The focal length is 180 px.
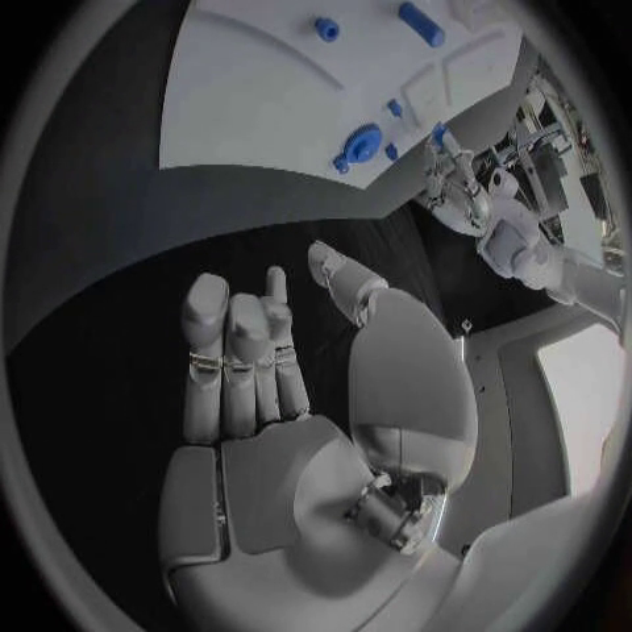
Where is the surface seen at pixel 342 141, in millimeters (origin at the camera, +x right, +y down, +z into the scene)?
(45, -193, 200)

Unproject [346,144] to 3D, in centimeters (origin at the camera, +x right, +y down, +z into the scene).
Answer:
(5.1, -19.3, 20.3)

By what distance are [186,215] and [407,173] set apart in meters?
0.529

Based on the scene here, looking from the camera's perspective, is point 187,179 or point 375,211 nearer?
point 187,179

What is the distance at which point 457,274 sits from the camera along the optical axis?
2456mm

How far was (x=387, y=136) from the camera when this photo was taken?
8.54 inches

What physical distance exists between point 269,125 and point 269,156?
0.129 feet

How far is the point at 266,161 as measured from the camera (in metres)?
0.179

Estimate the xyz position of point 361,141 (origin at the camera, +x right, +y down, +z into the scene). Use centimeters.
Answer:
(7.0, -19.2, 19.6)

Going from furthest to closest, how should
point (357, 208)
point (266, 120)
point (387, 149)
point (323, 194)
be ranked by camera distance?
point (357, 208)
point (323, 194)
point (387, 149)
point (266, 120)

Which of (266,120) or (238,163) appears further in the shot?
(238,163)

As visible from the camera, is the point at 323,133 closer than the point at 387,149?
Yes

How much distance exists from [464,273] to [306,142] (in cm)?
345.6

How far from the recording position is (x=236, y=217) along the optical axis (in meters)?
0.258

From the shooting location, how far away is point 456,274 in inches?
97.21

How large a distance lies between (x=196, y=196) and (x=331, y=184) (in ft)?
0.807

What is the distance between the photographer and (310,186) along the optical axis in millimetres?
285

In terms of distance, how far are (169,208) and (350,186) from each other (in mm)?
349

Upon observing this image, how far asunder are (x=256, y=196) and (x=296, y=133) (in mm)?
106

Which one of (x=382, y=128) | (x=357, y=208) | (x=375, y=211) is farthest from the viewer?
(x=375, y=211)

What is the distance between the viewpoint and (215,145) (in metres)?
0.123

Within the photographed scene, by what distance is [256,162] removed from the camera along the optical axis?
6.81 inches

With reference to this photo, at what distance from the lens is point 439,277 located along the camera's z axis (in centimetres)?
269.5
